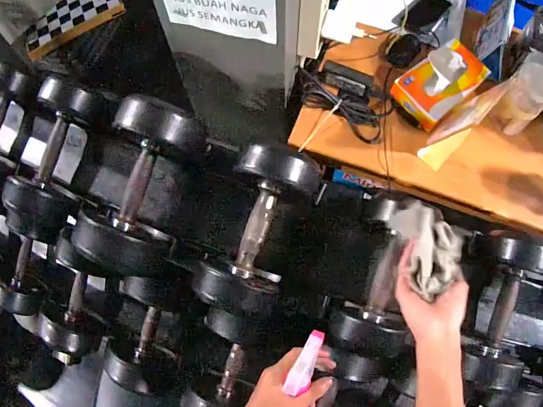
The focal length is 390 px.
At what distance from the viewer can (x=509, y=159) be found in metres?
0.722

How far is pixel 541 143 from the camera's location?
2.393ft

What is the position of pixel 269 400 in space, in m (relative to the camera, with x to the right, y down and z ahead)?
(-0.008, 0.226, 0.412)

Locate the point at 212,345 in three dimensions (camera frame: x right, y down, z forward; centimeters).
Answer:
(-14.1, 32.1, 84.5)

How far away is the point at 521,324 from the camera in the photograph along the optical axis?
57.7 cm

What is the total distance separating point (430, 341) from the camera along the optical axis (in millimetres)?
400

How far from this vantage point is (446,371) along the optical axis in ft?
1.258

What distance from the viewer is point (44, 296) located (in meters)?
0.949

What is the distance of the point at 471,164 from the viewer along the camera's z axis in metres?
0.728

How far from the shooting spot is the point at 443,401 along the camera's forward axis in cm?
37.0

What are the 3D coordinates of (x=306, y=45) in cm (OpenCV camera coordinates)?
(6.2, -30.1, 70.6)

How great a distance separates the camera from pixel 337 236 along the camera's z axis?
2.106 feet
